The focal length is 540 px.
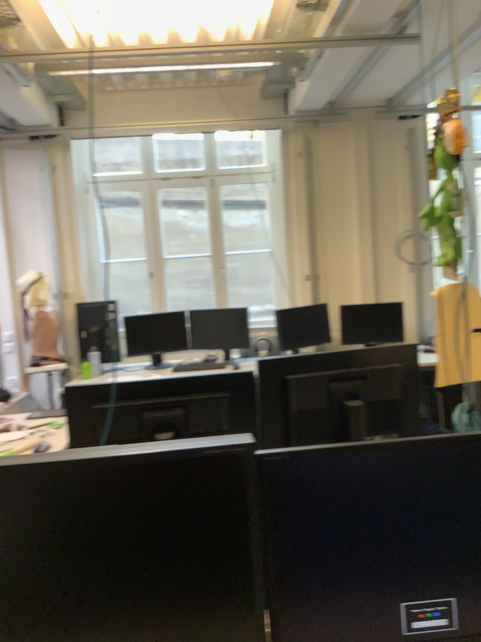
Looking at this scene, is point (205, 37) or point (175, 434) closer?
point (175, 434)

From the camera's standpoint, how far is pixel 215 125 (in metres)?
4.67

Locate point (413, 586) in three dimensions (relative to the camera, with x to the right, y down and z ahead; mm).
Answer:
(295, 459, 927)

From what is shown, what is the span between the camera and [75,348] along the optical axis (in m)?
4.66

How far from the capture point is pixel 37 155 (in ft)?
15.3

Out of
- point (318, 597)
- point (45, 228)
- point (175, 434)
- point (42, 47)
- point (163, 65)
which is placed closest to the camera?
point (318, 597)

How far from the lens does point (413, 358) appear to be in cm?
172

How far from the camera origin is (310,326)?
15.0 feet

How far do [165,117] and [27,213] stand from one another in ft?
4.73

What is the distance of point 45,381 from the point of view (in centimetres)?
445

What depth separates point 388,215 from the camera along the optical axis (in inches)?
196

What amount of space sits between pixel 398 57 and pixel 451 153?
2.56 m

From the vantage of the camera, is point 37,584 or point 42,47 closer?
point 37,584

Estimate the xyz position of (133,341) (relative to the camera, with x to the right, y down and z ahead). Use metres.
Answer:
(-0.96, 0.19, 4.77)

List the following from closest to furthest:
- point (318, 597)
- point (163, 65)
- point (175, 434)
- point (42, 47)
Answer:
point (318, 597) → point (175, 434) → point (42, 47) → point (163, 65)

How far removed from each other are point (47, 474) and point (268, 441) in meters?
0.87

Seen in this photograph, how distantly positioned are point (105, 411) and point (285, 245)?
12.0 ft

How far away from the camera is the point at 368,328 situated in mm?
4727

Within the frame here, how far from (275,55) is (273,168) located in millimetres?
1694

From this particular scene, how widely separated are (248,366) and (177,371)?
0.21 meters

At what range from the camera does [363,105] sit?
4.86 meters

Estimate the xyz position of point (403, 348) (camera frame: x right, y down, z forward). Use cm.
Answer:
(53, 10, 175)

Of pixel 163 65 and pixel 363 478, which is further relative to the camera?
pixel 163 65
